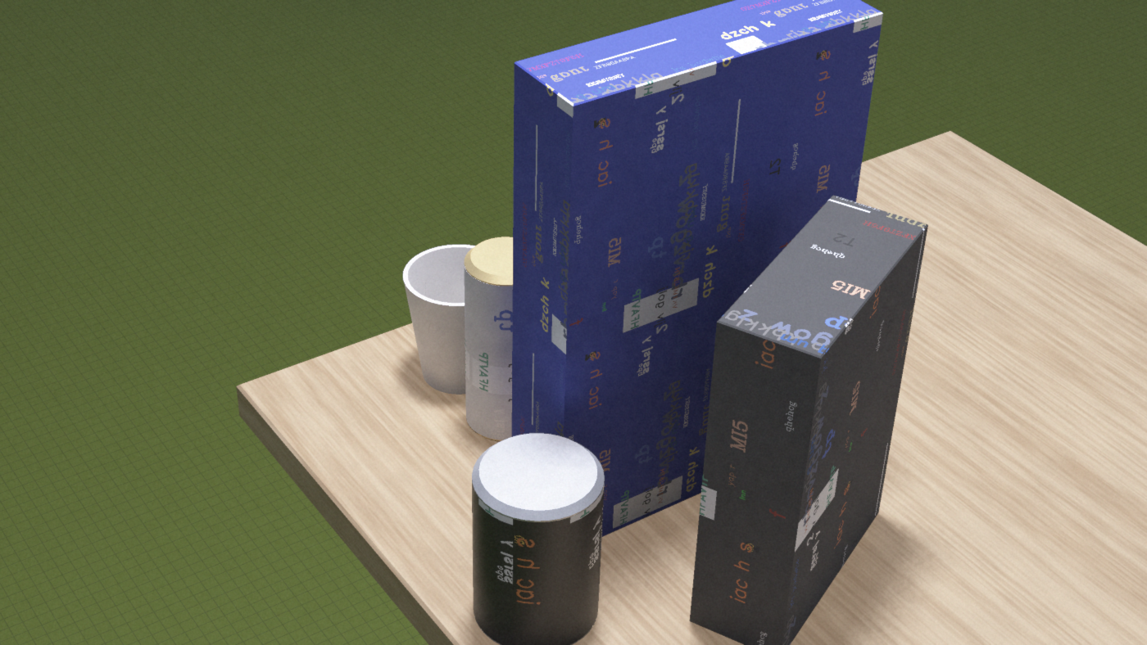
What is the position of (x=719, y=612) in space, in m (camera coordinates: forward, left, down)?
(1.001, -0.085, 0.169)

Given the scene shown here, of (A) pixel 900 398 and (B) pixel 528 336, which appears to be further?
(A) pixel 900 398

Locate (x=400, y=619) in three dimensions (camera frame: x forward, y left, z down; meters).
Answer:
(2.322, 0.234, 0.401)

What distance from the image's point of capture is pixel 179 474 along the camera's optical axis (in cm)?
255.2

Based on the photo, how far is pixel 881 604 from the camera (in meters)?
1.03

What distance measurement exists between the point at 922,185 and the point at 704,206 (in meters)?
0.51

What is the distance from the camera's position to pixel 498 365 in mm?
1108

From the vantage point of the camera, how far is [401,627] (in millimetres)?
2310

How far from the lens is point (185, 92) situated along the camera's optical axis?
3.52 meters

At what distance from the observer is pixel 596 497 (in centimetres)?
94.7

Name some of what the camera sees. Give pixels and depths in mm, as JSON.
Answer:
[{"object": "can", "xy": [537, 540], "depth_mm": 939}]

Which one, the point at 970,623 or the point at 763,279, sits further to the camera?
the point at 970,623

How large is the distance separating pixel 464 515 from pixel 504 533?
152 mm

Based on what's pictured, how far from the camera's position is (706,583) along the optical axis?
39.14 inches

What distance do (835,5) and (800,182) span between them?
0.10 meters

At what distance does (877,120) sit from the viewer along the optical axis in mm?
3496

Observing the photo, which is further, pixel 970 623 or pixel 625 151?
pixel 970 623

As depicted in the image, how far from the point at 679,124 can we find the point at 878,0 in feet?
10.39
